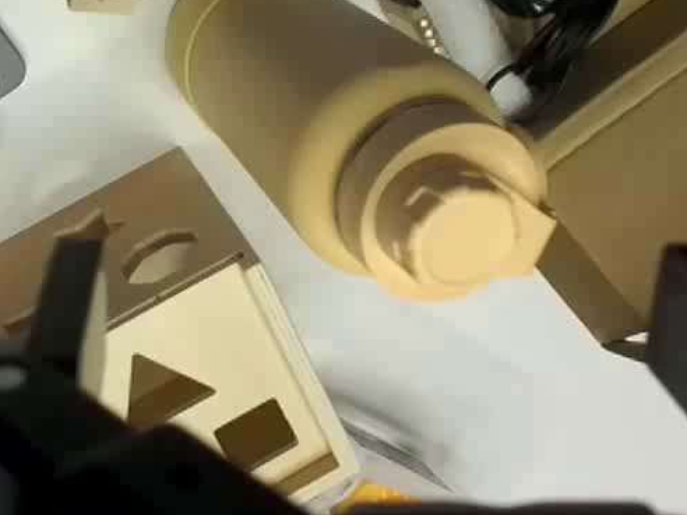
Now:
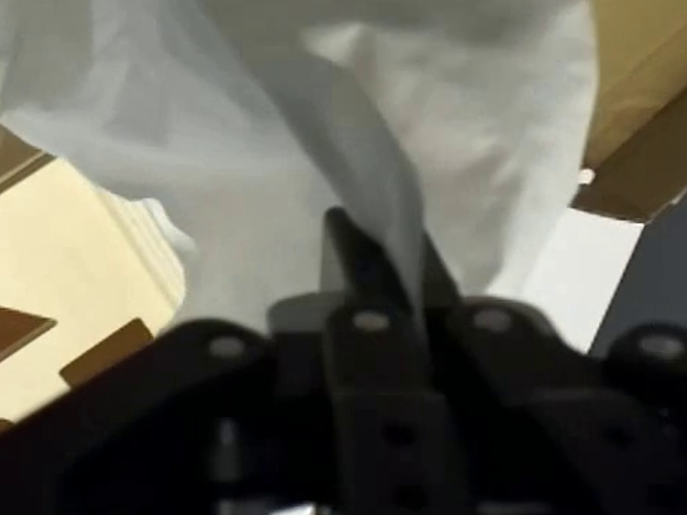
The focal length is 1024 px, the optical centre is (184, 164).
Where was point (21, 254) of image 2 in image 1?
[197, 337]
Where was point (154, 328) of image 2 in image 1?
[285, 408]
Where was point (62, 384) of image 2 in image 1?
[216, 442]
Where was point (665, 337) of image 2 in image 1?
on the gripper
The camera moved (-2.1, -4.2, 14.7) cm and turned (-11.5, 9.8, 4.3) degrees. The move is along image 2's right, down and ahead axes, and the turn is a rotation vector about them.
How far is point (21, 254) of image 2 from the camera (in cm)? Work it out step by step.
Match in image 1: (197, 337)
Lens distortion: small
Corrected for the turn = (197, 337) rotated by (11.5, -9.8, -4.3) degrees = (26, 135)
Parallax in y = 135 - 254 = -119 px
Pixels from centre = 135 - 164 = -29 px
Depth = (focal length * move down - pixels from centre * move ahead) / parallax = (1024 * (-4.2) - (-29) * 14.7) / (-119) = (-4300.8 - (-426.3)) / (-119) = -3874.5 / (-119) = 32.6 cm
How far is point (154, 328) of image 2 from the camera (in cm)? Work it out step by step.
Match in image 1: (285, 408)
Lens distortion: small
Corrected for the turn = (285, 408) rotated by (11.5, -9.8, -4.3) degrees = (119, 196)
Parallax in y = 196 - 328 = -132 px
Pixels from centre = 196 - 164 = 32 px
Depth = (focal length * move down - pixels from centre * move ahead) / parallax = (1024 * (-4.2) - 32 * 14.7) / (-132) = (-4300.8 - 470.4) / (-132) = -4771.2 / (-132) = 36.1 cm
